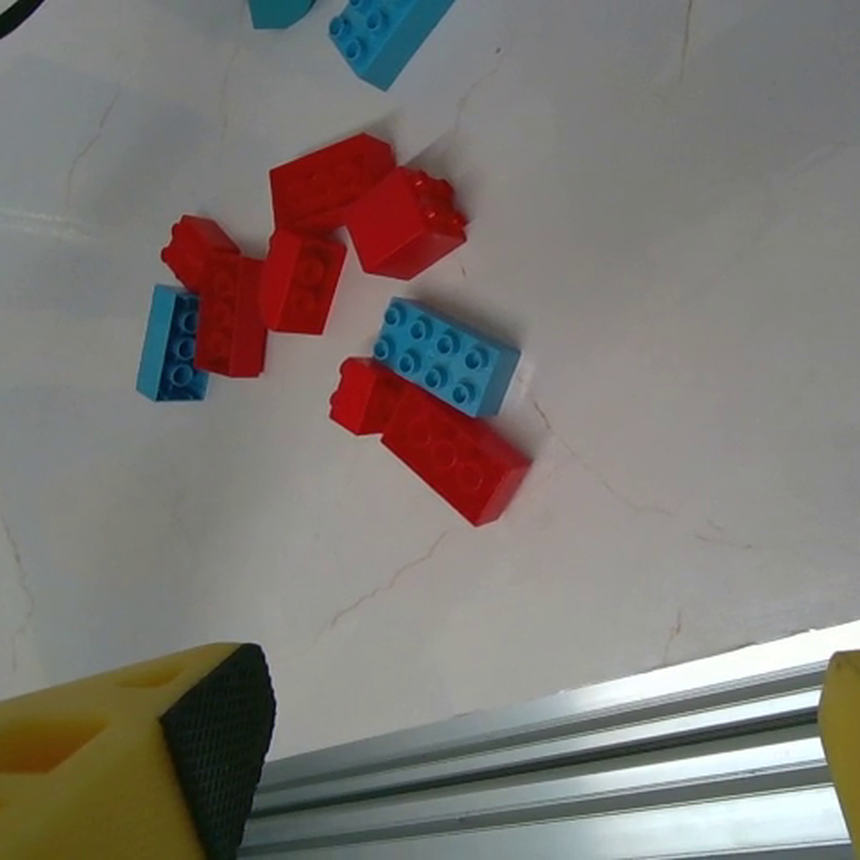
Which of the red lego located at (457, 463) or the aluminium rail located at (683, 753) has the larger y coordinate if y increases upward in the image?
the red lego
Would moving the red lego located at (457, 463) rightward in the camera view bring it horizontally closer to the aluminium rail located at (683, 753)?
yes
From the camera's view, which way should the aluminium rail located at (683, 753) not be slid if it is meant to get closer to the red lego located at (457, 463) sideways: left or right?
right
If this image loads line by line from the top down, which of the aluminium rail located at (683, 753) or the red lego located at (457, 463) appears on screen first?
the red lego
